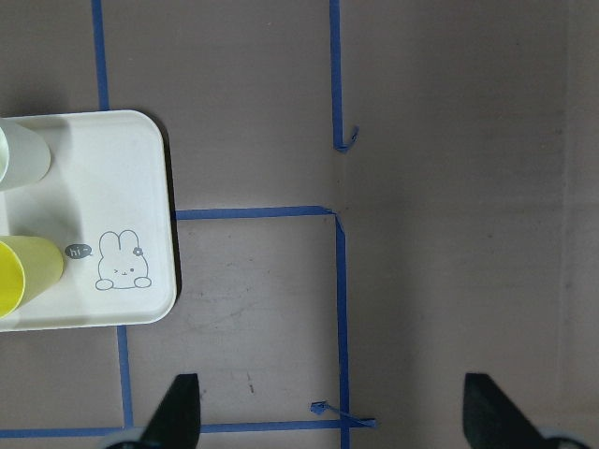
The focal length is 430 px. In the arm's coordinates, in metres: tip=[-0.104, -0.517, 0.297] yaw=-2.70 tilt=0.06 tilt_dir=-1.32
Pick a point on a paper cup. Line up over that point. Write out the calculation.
Paper cup: pixel (23, 149)
Going straight down, the gripper lands at: (312, 264)
Gap right in the image ~ -0.266 m
Gap up in the image ~ 0.121 m
Image right, in the arm's axes = (cos(yaw), sin(yaw)) = (cos(-2.70), sin(-2.70)) = (-0.904, -0.427)
Image up, in the arm's axes = (-sin(yaw), cos(yaw)) = (0.427, -0.904)
Move = gap right * image right + gap up * image up = -0.266 * (-0.904, -0.427) + 0.121 * (0.427, -0.904) = (0.292, 0.004) m
Target = tip + move = (-0.104, -0.517) + (0.292, 0.004) = (0.188, -0.513) m
Length of the move = sqrt(0.292**2 + 0.004**2) = 0.292 m
Lined up to begin with (within 0.02 m)? 0.292 >= 0.02, so no
